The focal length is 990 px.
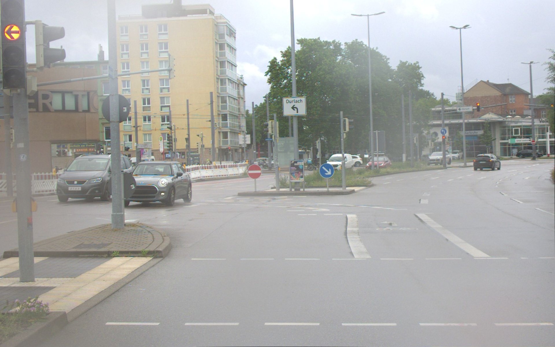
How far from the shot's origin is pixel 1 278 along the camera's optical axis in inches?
492

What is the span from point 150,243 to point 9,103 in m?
33.3

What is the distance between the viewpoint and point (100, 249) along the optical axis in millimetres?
15660

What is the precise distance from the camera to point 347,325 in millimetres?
9079

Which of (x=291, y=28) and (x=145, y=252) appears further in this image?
(x=291, y=28)

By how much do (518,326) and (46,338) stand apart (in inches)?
166

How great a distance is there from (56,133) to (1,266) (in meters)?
50.1

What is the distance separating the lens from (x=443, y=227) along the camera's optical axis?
2139cm

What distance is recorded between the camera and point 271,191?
130 ft

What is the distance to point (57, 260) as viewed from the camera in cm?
1475

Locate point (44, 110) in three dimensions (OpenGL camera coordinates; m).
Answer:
(-14.60, 3.70, -62.52)

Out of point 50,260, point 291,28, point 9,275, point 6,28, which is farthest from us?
point 291,28

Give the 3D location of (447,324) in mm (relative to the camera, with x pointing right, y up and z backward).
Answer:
(1606, -1428, -9231)

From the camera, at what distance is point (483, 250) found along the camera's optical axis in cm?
1639

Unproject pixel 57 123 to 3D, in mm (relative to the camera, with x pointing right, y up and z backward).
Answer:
(-13896, 2915, -63025)

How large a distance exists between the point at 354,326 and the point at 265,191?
30722mm

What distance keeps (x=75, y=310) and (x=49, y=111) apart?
54341 millimetres

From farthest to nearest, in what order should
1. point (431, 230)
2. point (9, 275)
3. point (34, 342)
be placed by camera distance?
point (431, 230), point (9, 275), point (34, 342)

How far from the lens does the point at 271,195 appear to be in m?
40.1

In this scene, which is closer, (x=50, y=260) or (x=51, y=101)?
(x=50, y=260)

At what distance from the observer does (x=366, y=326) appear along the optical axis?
30.3 feet

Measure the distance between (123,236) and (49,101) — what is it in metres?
46.7
